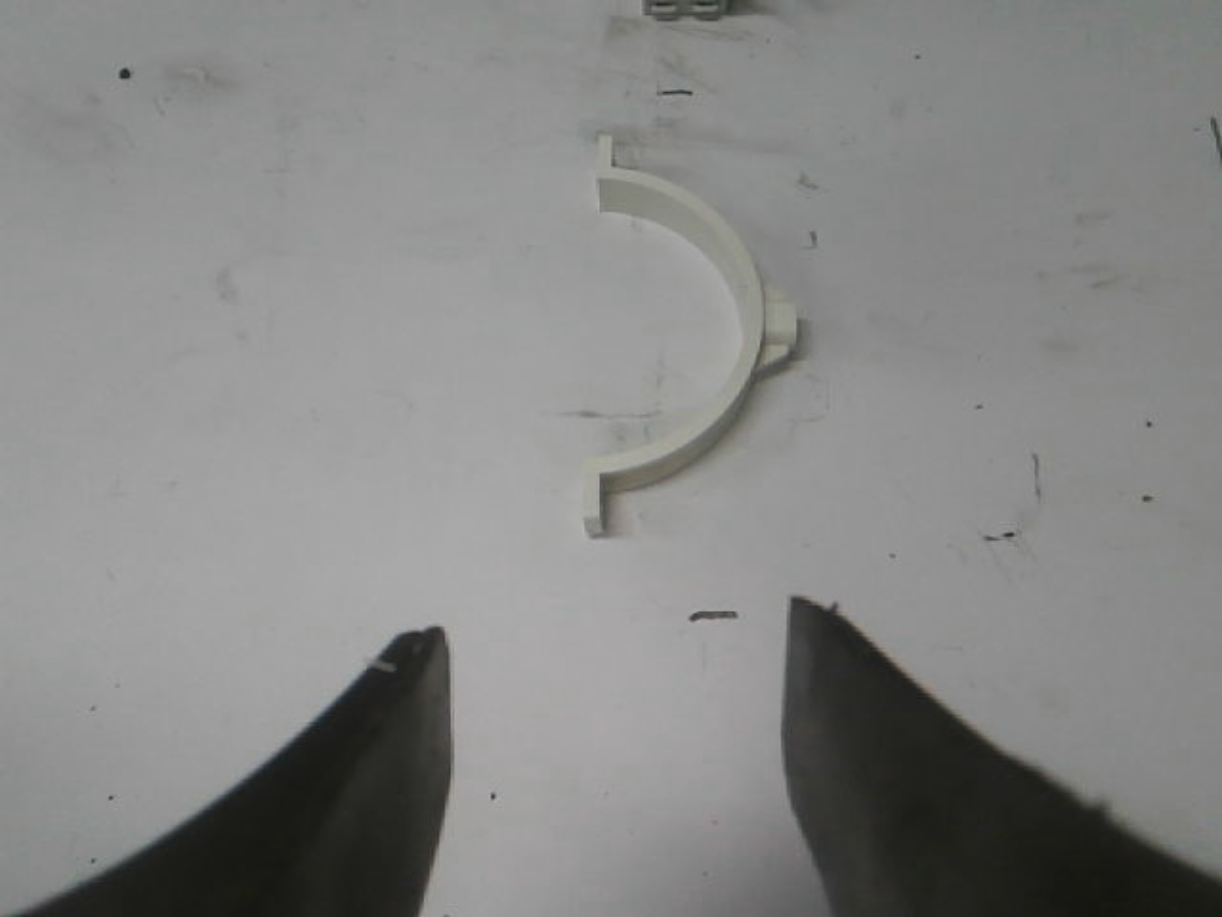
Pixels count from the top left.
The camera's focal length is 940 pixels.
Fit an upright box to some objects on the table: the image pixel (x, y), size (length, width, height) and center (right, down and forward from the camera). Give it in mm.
- white curved plastic bracket: [766, 318], [150, 72, 19], [29, -46, 336] mm

